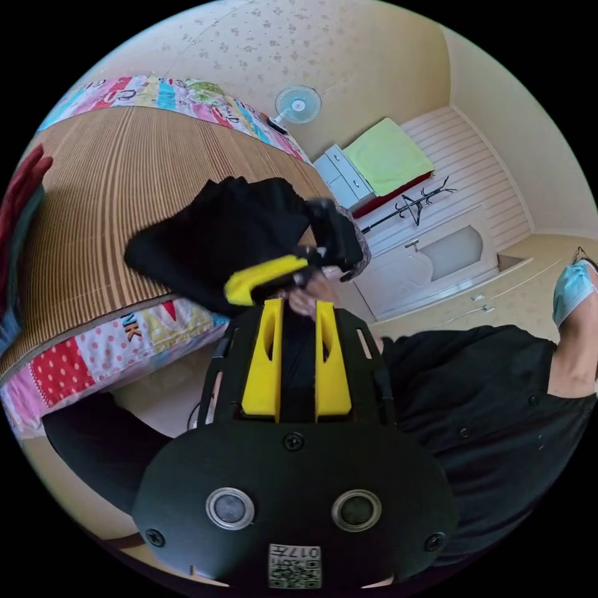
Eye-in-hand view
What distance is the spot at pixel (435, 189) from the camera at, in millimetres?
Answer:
1621 mm.
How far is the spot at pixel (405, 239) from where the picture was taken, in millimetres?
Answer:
2078 mm.
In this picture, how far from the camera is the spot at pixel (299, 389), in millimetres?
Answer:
414 mm.
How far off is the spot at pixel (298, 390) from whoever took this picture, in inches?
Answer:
16.1 in.
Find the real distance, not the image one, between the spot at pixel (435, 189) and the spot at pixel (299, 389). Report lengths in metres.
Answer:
2.760 m.
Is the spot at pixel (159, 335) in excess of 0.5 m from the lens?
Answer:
Nope.
